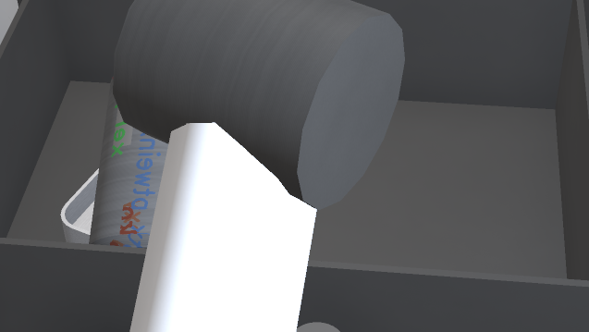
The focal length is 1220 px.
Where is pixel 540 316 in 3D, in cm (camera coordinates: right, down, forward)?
(13.7, 8.4, 68.2)

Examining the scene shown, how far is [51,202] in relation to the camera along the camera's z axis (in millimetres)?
888

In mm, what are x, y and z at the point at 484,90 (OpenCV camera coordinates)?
(148, -59, 952)

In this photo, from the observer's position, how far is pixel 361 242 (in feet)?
2.795

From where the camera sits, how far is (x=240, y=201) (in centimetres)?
39.9

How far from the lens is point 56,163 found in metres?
0.919

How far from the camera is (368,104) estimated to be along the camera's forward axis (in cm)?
42.2

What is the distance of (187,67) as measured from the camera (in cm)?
40.3

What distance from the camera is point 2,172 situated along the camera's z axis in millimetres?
844

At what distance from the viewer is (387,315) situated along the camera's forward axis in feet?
2.285

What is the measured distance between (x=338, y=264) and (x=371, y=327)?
52 millimetres

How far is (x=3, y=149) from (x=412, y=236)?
29.2 centimetres

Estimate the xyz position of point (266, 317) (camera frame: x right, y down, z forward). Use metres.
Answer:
(-0.009, 0.050, 0.403)

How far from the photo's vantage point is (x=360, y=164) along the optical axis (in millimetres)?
435

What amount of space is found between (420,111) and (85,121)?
263mm
